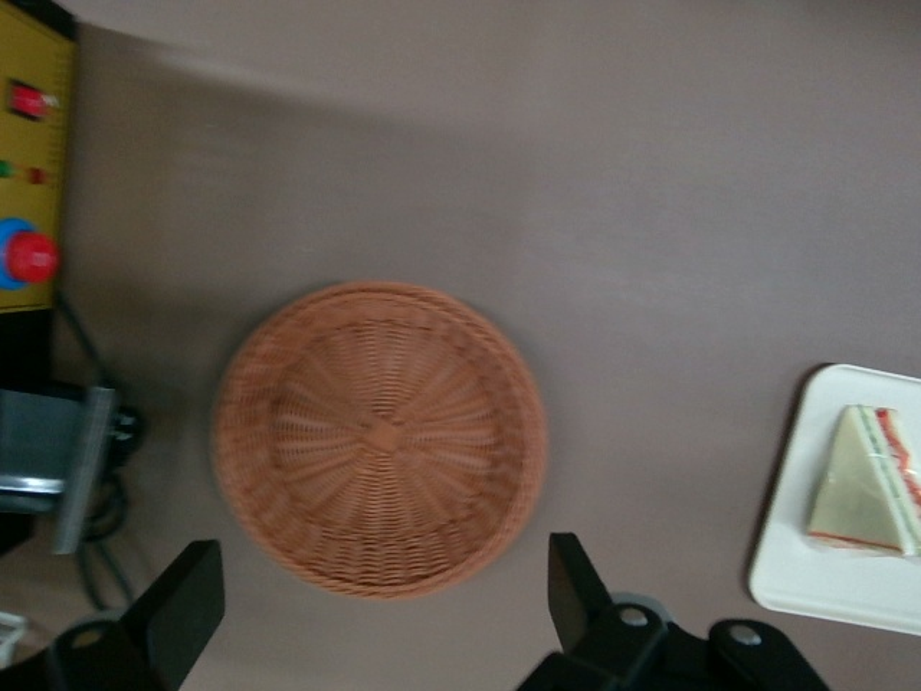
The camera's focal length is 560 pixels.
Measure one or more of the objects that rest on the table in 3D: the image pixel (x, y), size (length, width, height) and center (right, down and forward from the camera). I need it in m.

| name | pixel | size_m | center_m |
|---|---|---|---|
| round wicker basket | [376, 439] | [0.285, 0.282, 0.058] | [-0.070, 0.086, 0.521] |

